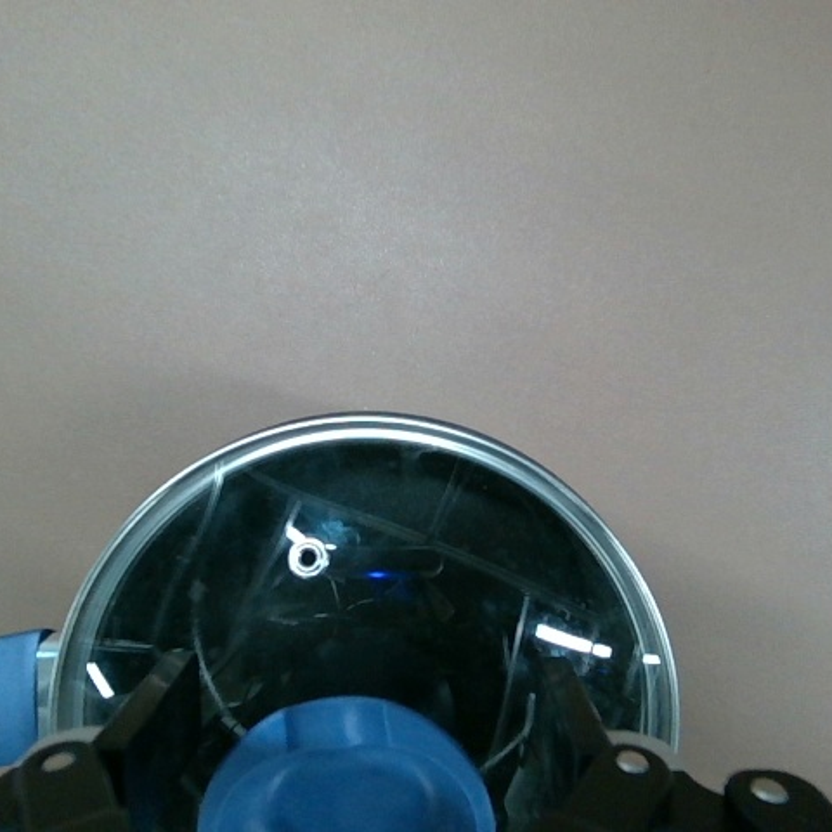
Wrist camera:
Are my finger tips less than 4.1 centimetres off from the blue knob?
Yep.

